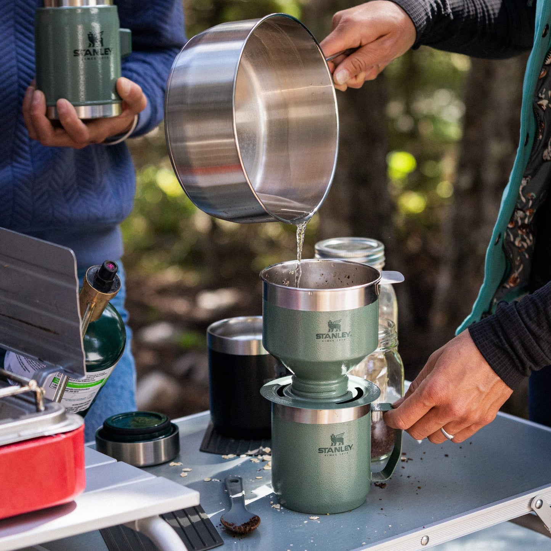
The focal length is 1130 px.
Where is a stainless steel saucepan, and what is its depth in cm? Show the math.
Location: (254, 121)
Opposite edges: (244, 21), (262, 221)
Size in pixels = √((262 − 244)² + (221 − 21)²) = 201 px
Physical size ≈ 18.9 cm
Depth = focal length × physical size ÷ size in pixels = 1130 × 18.9 ÷ 201 = 106.3 cm
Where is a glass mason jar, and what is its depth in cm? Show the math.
Location: (387, 383)
Opposite edges: (381, 459), (385, 319)
Size in pixels = √((385 − 381)² + (459 − 319)²) = 140 px
Physical size ≈ 13.8 cm
Depth = focal length × physical size ÷ size in pixels = 1130 × 13.8 ÷ 140 = 111.4 cm
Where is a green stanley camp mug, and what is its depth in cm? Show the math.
Location: (324, 448)
Opposite edges: (318, 401), (329, 512)
Size in pixels = √((329 − 318)² + (512 − 401)²) = 112 px
Physical size ≈ 9.6 cm
Depth = focal length × physical size ÷ size in pixels = 1130 × 9.6 ÷ 112 = 96.9 cm
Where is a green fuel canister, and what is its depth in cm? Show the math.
Location: (94, 342)
Opposite edges: (59, 400), (117, 266)
Size in pixels = √((117 − 59)² + (400 − 266)²) = 146 px
Physical size ≈ 12.7 cm
Depth = focal length × physical size ÷ size in pixels = 1130 × 12.7 ÷ 146 = 98.3 cm
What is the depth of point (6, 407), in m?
0.840
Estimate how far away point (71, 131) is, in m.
1.106
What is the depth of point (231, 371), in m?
1.115
